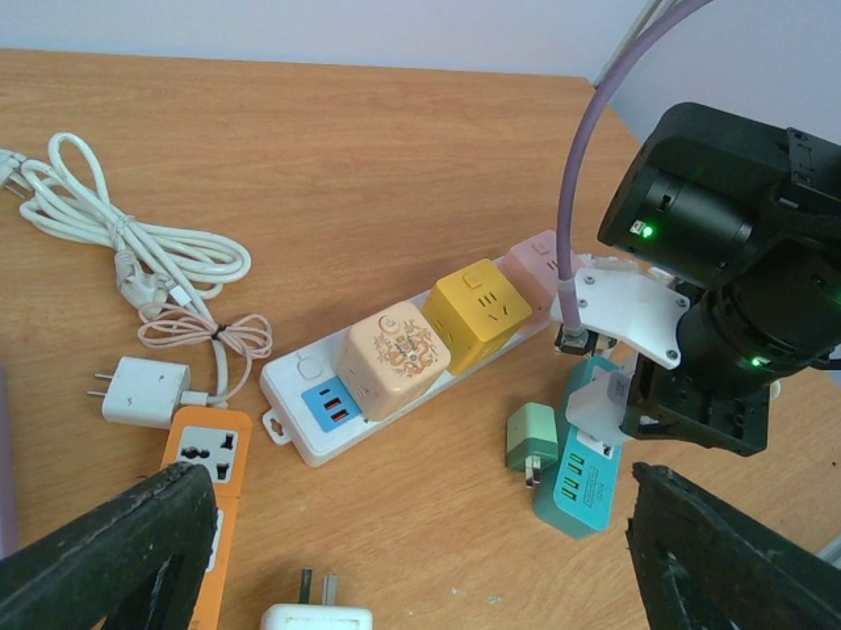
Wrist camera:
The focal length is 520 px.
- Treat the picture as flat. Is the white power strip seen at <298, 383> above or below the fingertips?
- above
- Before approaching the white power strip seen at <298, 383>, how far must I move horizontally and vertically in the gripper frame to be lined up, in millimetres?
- left 88 millimetres; down 134 millimetres
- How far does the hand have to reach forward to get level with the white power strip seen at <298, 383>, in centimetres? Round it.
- 23 centimetres
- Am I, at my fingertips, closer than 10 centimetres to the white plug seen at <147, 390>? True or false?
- false
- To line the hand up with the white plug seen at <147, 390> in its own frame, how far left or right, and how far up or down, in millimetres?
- left 178 millimetres; down 119 millimetres
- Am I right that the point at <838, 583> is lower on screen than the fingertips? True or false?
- true
